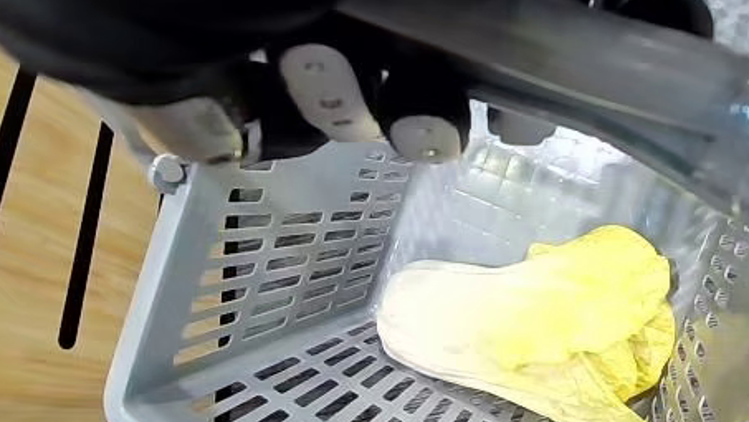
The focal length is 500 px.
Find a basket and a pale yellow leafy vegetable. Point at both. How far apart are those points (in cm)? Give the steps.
Basket: pixel (257, 389), depth ~ 27.6 cm
Pale yellow leafy vegetable: pixel (562, 333), depth ~ 31.5 cm
Offset in the image plane ~ 18.0 cm
Depth offset = 31.5 - 27.6 = 3.9 cm
Straight-line distance = sqrt(offset in the image plane**2 + depth offset**2) = sqrt(18.0**2 + 3.9**2) = 18.4 cm
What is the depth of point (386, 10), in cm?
7.4
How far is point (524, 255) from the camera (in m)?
0.361
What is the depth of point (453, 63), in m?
0.081
